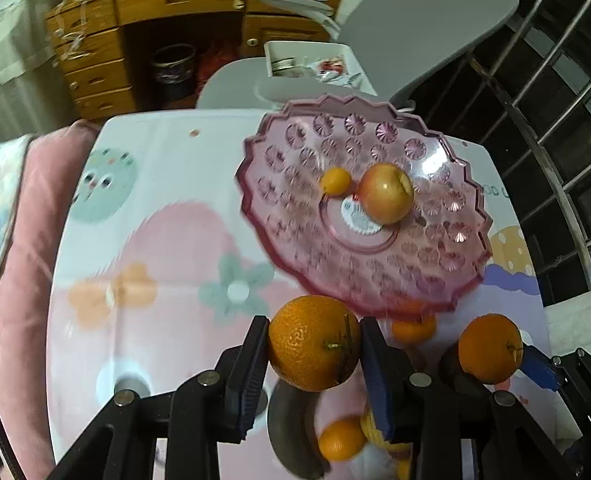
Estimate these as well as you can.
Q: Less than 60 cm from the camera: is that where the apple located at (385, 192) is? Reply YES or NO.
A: YES
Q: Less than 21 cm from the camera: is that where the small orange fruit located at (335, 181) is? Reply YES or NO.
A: NO
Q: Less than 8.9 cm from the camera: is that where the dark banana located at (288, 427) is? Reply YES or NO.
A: NO
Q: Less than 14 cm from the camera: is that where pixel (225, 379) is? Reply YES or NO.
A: YES
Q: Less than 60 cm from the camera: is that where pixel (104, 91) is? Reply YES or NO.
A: NO
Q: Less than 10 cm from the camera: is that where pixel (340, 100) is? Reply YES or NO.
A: NO
